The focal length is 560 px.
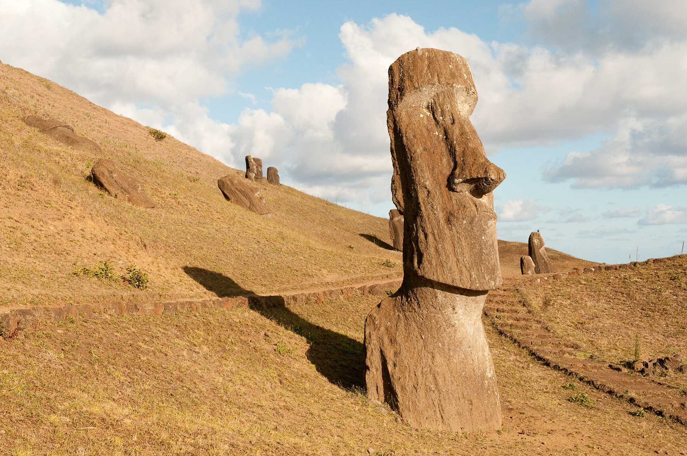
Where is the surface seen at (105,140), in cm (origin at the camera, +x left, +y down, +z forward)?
(1316, -486, 3121)

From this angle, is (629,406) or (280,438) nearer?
(280,438)

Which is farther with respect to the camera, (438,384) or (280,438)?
(438,384)

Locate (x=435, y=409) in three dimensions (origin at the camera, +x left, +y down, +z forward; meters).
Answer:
(-1.41, 2.78, 8.61)

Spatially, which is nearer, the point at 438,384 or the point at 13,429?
the point at 13,429

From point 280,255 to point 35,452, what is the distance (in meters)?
16.5

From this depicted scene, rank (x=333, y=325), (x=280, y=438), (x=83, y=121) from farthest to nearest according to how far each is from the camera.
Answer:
(x=83, y=121) > (x=333, y=325) > (x=280, y=438)

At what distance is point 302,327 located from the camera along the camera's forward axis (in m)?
12.9

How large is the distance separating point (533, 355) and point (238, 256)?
10633 millimetres

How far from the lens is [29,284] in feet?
37.2

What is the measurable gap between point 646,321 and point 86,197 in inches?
727

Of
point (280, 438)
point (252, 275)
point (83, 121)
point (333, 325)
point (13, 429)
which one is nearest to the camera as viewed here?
point (13, 429)

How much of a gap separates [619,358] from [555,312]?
147 inches

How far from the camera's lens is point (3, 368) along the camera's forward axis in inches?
270

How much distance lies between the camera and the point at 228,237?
22.0m

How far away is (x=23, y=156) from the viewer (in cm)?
2085

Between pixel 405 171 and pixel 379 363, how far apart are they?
3.18m

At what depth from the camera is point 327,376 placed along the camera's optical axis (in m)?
10.3

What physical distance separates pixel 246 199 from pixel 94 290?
57.7ft

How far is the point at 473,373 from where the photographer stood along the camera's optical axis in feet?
28.6

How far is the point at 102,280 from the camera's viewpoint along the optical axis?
13.4 metres

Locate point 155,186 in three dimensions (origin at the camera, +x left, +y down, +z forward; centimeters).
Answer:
(863, -190, 2583)

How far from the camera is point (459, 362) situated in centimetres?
867
